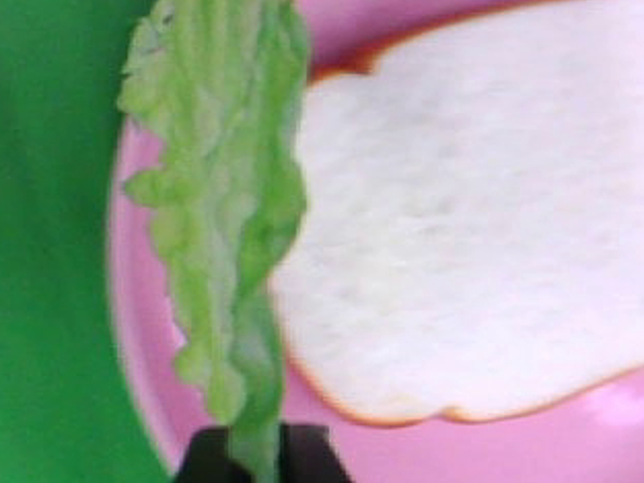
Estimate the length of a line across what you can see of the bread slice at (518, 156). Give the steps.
Actual size ≈ 9.6 cm
Endpoints: (489, 13), (567, 393)
Size in pixels = sqrt((567 - 489)^2 + (393 - 13)^2) = 388 px
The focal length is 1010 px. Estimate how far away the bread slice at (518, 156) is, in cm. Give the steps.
Distance = focal length * actual size / size in pixels = 1010 * 9.6 / 388 = 25.0 cm
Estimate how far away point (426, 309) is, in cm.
24.8
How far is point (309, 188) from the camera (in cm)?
24.4
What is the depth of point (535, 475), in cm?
27.6
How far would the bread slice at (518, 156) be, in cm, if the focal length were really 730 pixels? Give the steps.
Distance = focal length * actual size / size in pixels = 730 * 9.6 / 388 = 18.1 cm
